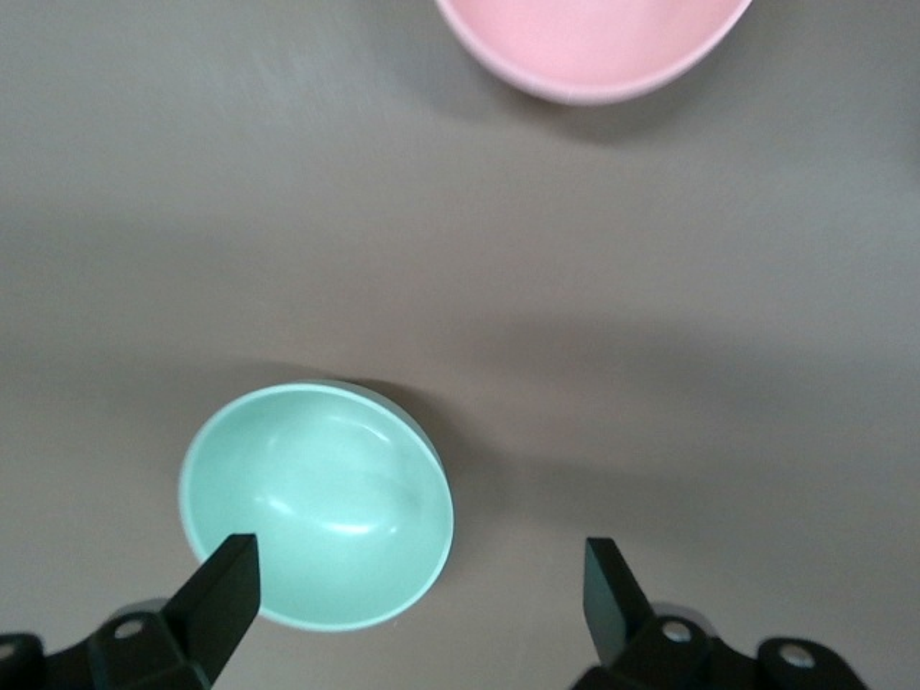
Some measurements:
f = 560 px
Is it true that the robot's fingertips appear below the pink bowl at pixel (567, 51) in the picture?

Yes.

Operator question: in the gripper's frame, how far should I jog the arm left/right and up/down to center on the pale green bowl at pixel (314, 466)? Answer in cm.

left 7.2 / down 2.5

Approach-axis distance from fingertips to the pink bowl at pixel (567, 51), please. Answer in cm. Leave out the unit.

10.8

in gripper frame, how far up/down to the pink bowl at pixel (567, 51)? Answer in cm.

up 18.3

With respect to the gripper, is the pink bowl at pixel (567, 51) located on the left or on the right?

right

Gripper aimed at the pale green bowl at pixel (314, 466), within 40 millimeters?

No.

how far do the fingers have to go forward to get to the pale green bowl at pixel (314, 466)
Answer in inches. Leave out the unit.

5.9

